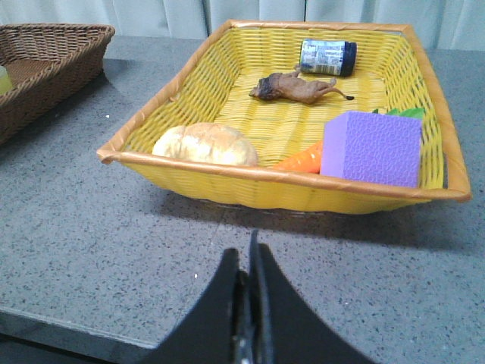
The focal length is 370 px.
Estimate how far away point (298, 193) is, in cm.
29.5
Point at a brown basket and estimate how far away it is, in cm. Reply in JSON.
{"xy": [31, 57], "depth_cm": 67.7}
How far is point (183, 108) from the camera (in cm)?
44.4
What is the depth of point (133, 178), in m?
0.402
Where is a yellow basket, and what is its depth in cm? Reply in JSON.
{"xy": [392, 76], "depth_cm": 51.4}
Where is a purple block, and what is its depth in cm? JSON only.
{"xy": [369, 147], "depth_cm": 29.2}
